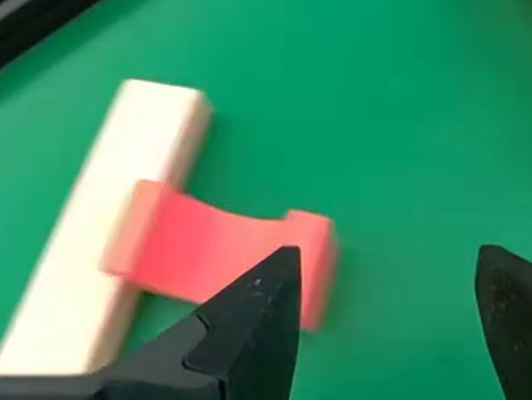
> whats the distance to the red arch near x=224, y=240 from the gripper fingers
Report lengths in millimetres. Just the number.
74
